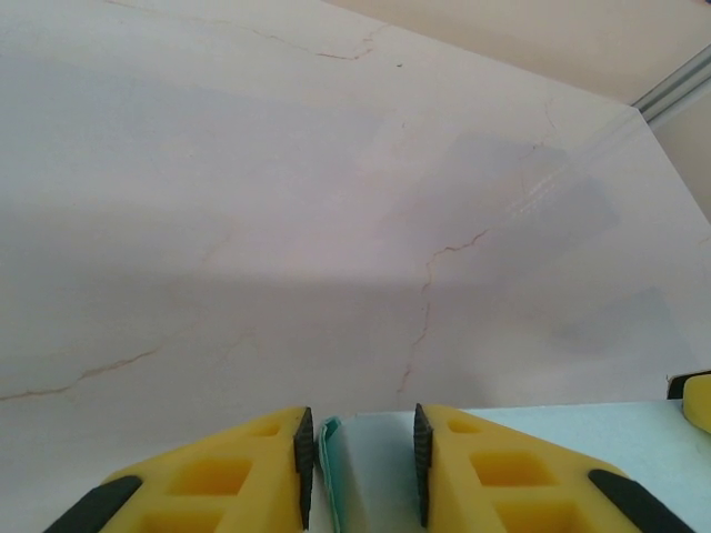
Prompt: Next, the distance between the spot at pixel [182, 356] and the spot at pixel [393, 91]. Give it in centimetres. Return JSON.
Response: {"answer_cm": 25.8}

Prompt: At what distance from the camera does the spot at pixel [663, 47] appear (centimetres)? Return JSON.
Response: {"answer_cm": 53.0}

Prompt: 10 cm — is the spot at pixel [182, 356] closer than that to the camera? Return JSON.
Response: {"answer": false}

